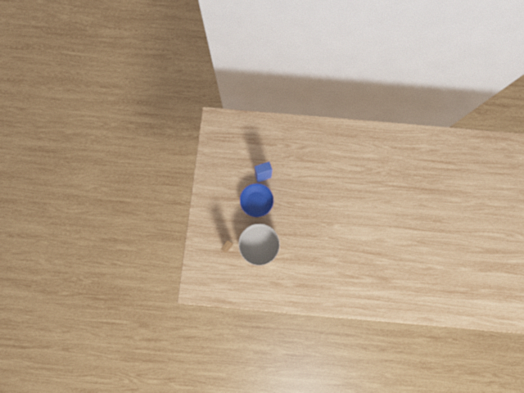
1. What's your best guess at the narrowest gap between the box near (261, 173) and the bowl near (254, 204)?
0.9 cm
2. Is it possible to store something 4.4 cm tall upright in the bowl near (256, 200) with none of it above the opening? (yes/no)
no
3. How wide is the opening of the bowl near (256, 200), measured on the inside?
9.5 cm
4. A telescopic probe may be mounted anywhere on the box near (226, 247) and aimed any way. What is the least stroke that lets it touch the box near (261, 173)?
19.0 cm
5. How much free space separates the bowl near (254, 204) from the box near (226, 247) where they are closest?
8.9 cm
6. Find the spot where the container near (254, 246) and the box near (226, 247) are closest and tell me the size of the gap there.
1.8 cm
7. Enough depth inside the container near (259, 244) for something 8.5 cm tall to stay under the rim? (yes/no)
no
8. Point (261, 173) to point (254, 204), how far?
10.6 cm
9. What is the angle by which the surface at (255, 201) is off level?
0 deg
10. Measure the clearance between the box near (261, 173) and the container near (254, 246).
12.9 cm
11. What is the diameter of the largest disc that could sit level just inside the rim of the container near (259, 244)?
10.8 cm
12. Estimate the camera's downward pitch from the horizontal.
78 deg
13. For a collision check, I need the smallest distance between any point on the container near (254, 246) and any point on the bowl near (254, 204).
2.3 cm
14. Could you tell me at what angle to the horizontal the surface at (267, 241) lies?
0 deg
